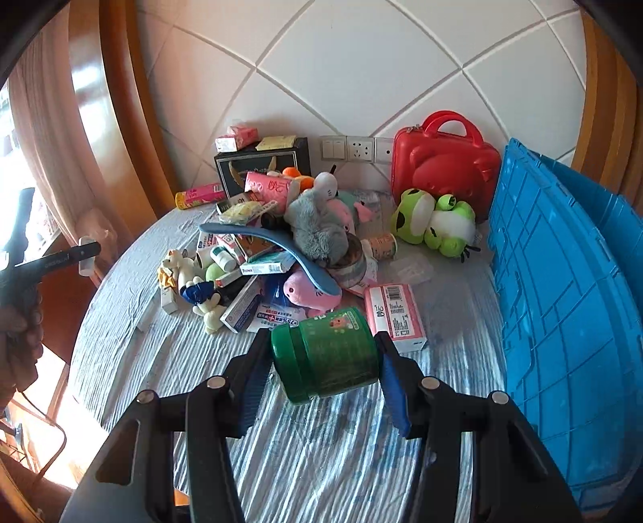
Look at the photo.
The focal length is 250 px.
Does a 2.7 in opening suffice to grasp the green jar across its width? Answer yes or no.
Yes.

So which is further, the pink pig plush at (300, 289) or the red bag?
The red bag.

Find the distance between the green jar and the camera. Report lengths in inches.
4 in.

